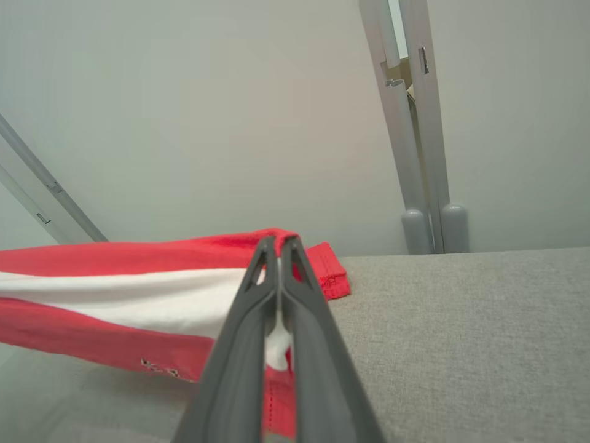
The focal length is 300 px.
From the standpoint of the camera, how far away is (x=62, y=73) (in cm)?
61.3

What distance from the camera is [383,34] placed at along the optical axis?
1.411ft

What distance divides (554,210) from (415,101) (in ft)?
0.936

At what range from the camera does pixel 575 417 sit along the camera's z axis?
176 mm

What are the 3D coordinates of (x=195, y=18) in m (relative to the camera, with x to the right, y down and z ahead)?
(-0.162, -0.331, 0.477)

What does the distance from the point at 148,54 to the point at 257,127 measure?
0.798ft

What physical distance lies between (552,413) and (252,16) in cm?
54.8

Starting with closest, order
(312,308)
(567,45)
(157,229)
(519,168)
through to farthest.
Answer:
(312,308), (567,45), (519,168), (157,229)

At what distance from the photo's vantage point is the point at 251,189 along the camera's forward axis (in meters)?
0.665

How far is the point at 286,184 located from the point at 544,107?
41.6 cm

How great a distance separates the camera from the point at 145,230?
2.870 feet

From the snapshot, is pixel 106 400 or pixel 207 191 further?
pixel 207 191

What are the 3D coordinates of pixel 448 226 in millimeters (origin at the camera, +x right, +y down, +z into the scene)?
(279, 10, 577)

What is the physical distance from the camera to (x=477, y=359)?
221mm

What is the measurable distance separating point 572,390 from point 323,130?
1.480 ft

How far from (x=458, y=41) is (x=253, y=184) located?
41.9 centimetres

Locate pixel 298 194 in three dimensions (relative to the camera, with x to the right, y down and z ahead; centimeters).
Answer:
(0.8, -5.6, 63.4)

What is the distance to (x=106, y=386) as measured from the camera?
308 millimetres

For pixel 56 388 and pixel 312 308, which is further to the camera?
pixel 56 388

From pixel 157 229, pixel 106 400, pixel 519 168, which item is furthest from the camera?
pixel 157 229

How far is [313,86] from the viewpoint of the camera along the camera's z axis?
497 millimetres

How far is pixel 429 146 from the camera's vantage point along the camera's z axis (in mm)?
504
